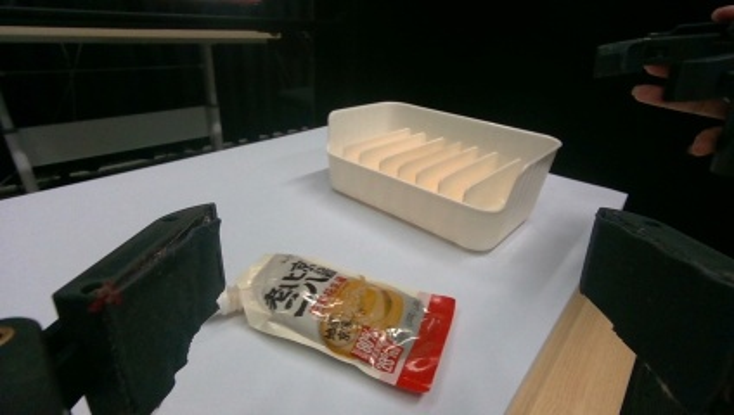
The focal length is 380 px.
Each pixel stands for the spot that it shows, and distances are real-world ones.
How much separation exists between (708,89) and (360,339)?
0.258 meters

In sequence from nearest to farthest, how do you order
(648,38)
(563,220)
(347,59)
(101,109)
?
(648,38)
(563,220)
(347,59)
(101,109)

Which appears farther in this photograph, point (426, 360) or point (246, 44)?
point (246, 44)

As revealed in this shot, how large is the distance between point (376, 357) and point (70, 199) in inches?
15.14

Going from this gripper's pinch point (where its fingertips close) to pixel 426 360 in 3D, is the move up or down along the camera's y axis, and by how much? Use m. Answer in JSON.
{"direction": "down", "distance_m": 0.086}

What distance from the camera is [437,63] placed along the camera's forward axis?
1.170m

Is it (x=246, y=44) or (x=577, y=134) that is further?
(x=246, y=44)

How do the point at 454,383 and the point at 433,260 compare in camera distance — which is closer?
the point at 454,383

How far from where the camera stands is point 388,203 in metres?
0.397

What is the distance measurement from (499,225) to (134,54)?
6.769ft

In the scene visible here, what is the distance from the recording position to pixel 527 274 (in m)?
0.329

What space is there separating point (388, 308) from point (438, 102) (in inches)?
40.51

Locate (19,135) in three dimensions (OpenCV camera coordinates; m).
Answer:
(-1.252, -0.259, 1.349)

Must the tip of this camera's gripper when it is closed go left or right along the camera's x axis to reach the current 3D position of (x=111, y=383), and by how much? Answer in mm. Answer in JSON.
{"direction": "left", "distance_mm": 51}

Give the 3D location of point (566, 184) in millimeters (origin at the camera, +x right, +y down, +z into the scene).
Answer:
(285, -32, 527)

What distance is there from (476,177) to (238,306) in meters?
0.269

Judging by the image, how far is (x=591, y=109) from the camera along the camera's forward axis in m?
0.758

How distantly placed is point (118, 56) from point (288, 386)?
2.083 metres

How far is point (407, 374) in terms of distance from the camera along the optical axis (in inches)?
8.49

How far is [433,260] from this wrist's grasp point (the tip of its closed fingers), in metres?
0.237

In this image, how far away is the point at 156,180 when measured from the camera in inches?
18.03

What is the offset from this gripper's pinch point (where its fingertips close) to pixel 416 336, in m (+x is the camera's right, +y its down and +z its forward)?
(0.022, 0.077, 0.130)

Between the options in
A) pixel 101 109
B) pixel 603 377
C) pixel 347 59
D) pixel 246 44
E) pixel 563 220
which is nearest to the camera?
pixel 603 377

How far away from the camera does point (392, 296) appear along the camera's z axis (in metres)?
0.273

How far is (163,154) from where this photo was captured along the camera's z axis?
7.182 feet

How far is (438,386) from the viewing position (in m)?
0.224

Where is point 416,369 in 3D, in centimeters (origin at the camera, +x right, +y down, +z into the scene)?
(3.0, 9.5, 21.9)
